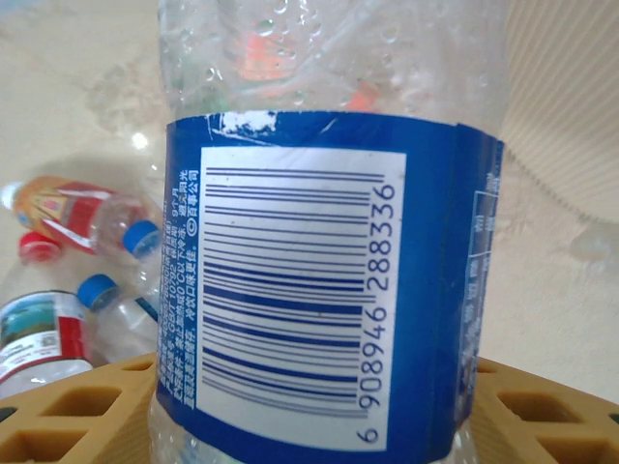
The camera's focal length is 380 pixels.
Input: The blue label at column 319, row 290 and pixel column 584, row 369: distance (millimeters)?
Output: approximately 315 millimeters
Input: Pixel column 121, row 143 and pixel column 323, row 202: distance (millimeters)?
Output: approximately 403 millimeters
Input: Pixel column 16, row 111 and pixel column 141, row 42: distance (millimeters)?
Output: approximately 170 millimeters
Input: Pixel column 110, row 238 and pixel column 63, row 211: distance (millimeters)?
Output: approximately 44 millimeters
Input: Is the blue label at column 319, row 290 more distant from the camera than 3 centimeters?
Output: yep
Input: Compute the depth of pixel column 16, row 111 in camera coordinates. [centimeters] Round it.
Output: approximately 43 centimeters
